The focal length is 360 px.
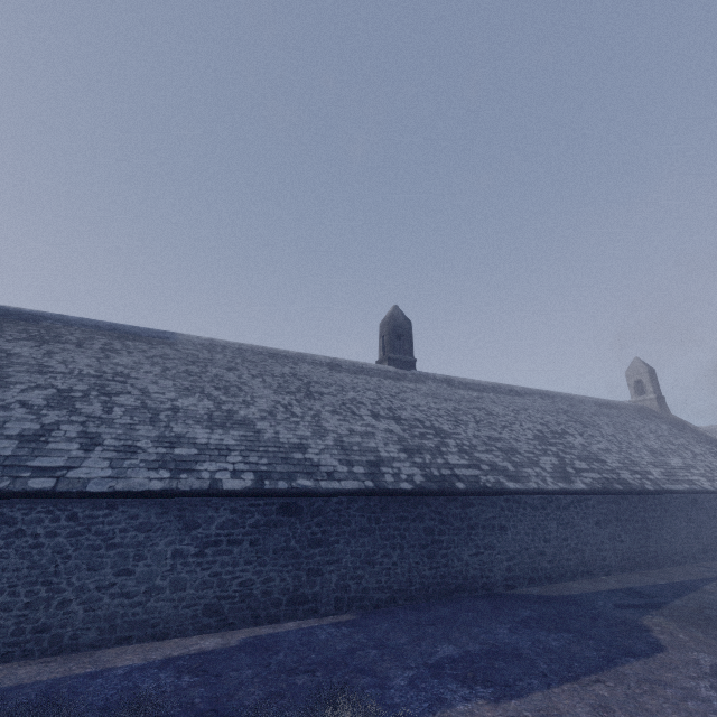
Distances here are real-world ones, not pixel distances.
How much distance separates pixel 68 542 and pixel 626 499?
18237mm

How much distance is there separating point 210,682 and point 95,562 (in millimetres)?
3446

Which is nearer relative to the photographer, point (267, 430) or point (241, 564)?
point (241, 564)

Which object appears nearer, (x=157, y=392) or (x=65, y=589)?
(x=65, y=589)

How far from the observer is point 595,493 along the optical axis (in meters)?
13.6

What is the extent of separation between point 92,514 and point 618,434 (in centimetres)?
2393

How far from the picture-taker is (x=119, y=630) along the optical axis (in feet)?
23.2

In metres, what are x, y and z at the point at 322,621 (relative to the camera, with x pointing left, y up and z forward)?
(0.85, -6.13, 8.37)

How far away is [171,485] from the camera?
8062mm

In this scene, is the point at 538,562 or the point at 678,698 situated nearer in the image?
the point at 678,698

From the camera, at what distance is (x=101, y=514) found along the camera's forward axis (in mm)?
7484

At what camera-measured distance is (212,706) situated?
5113 millimetres

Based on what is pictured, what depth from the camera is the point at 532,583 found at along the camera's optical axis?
37.3ft

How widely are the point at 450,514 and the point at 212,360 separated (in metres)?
10.4

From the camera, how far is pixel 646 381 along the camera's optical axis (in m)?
28.5

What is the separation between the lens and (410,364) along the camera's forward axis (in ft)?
65.9

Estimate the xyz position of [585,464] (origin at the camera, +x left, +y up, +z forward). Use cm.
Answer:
(-974, -455, 1539)

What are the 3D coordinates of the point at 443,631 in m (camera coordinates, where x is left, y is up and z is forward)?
(-1.85, -5.95, 7.82)

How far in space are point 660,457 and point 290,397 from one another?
768 inches

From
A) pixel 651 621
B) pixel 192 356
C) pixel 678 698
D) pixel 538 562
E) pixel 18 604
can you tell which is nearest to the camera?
pixel 678 698

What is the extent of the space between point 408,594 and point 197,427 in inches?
290

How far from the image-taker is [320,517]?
9.30 metres

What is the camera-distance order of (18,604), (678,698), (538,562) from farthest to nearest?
1. (538,562)
2. (18,604)
3. (678,698)
